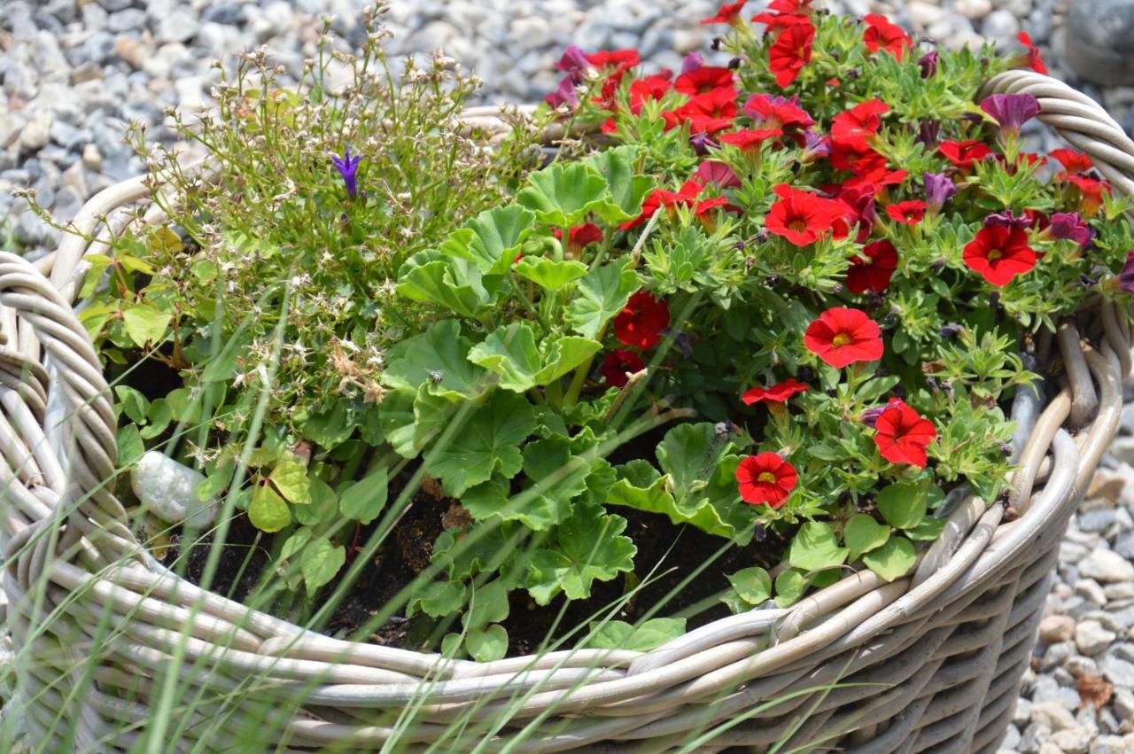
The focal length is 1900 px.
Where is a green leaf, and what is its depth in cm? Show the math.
Pixel: (581, 555)
Edge pixels: (531, 594), (625, 521)
Size in the image = sqrt((625 - 531)^2 + (594 - 521)^2) = 119 px
True size ≈ 4.4 cm
Distance = focal length * true size / size in the image = 1900 * 4.4 / 119 = 70.3 cm
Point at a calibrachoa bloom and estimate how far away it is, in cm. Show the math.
Pixel: (843, 337)
Edge pixels: (804, 333), (881, 340)
Size in the image = sqrt((881 - 804)^2 + (340 - 333)^2) = 77 px
True size ≈ 2.9 cm
Distance = focal length * true size / size in the image = 1900 * 2.9 / 77 = 71.6 cm
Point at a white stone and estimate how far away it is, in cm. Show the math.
Pixel: (170, 490)
Edge pixels: (136, 464), (211, 523)
Size in the image = sqrt((211 - 136)^2 + (523 - 464)^2) = 95 px
True size ≈ 3.7 cm
Distance = focal length * true size / size in the image = 1900 * 3.7 / 95 = 74.0 cm
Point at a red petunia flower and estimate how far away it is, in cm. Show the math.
Pixel: (802, 215)
Edge pixels: (765, 218), (845, 215)
Size in the image = sqrt((845 - 765)^2 + (218 - 215)^2) = 80 px
True size ≈ 3.0 cm
Distance = focal length * true size / size in the image = 1900 * 3.0 / 80 = 71.2 cm
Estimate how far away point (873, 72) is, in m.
0.847
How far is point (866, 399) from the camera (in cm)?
72.4
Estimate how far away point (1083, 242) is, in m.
0.763
